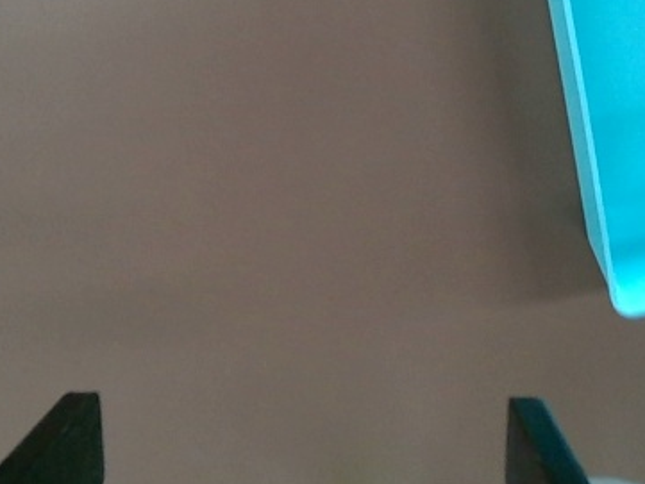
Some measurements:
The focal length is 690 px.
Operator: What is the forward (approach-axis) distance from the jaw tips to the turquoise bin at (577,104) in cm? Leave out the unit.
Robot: 33.3
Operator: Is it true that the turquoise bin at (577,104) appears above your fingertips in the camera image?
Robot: yes
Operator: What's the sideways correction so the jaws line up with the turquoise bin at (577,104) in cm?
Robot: 17.1 to the right
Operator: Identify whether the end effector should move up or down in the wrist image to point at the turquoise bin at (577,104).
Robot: up
